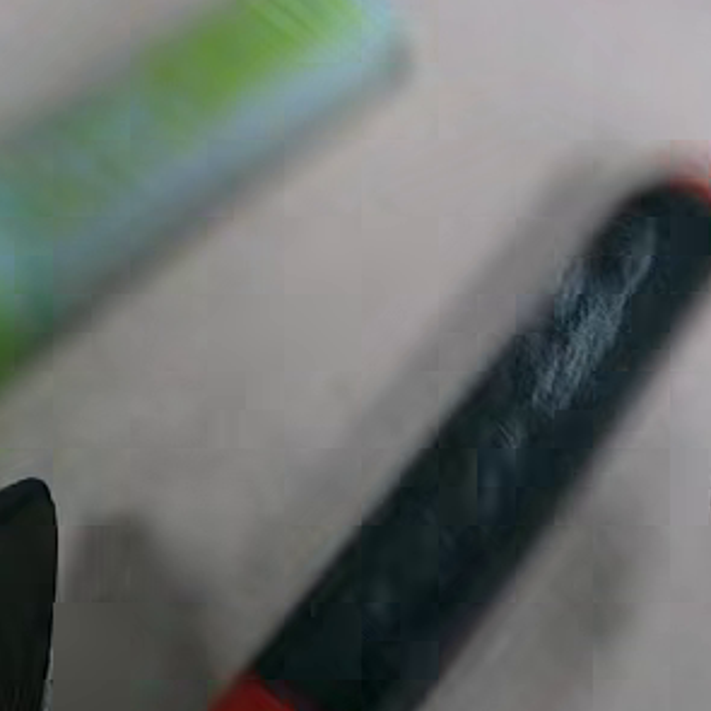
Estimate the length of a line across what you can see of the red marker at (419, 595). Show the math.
True size ≈ 1.8 cm
Edge pixels: (349, 543), (469, 633)
Apparent size = √((469 − 349)² + (633 − 543)²) = 150 px
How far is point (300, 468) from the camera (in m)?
0.125
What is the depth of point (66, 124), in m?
0.134
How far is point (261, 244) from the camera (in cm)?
14.0
